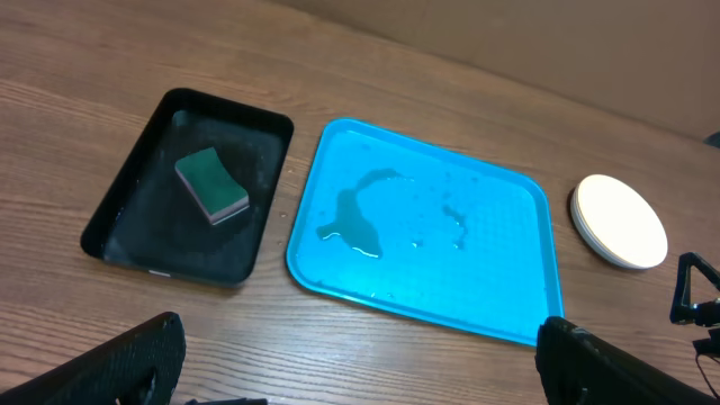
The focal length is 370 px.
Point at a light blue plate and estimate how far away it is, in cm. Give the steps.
Position in the image: (421, 240)
Endpoints: (302, 196), (557, 269)
Apparent size = √((557 - 302)² + (269 - 196)²) = 265 px
Physical size ≈ 41.4 cm
Depth = focal length · physical size / apparent size = 370 · 41.4 / 265 = 57.8 cm
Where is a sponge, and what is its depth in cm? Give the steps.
Position in the image: (221, 196)
Endpoints: (193, 154), (233, 214)
Apparent size = √((233 - 193)² + (214 - 154)²) = 72 px
Physical size ≈ 9.9 cm
Depth = focal length · physical size / apparent size = 370 · 9.9 / 72 = 50.9 cm
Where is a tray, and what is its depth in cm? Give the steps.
Position in the image: (151, 234)
Endpoints: (123, 167), (267, 209)
Apparent size = √((267 - 123)² + (209 - 167)²) = 150 px
Physical size ≈ 18.4 cm
Depth = focal length · physical size / apparent size = 370 · 18.4 / 150 = 45.4 cm
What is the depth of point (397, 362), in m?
0.45
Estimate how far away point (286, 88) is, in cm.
63.6
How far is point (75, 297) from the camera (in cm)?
39.5
